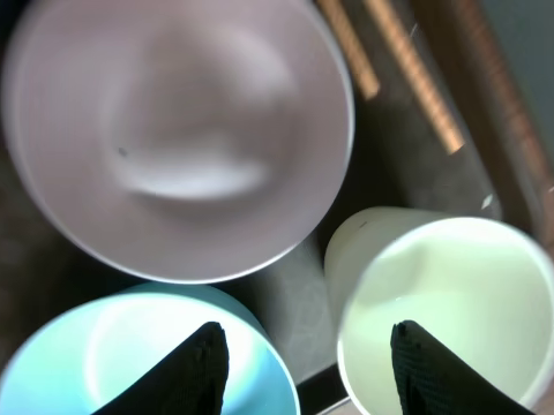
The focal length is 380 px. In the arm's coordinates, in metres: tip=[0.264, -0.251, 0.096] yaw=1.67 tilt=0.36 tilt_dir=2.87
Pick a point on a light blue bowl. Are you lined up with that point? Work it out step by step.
Light blue bowl: pixel (97, 347)
Going straight down, the gripper lands at: (279, 249)
Gap right in the picture ~ -0.094 m
Gap up in the picture ~ -0.051 m
Picture right, in the arm's axes = (cos(yaw), sin(yaw)) = (cos(1.67), sin(1.67)) = (-0.099, 0.995)
Picture up, in the arm's axes = (-sin(yaw), cos(yaw)) = (-0.995, -0.099)
Move = gap right * picture right + gap up * picture up = -0.094 * (-0.099, 0.995) + (-0.051) * (-0.995, -0.099) = (0.060, -0.088) m
New position = tip + move = (0.264, -0.251) + (0.060, -0.088) = (0.324, -0.339) m
Distance to move = sqrt(0.060**2 + (-0.088)**2) = 0.107 m
Lined up (within 0.02 m)? 0.107 >= 0.02, so no
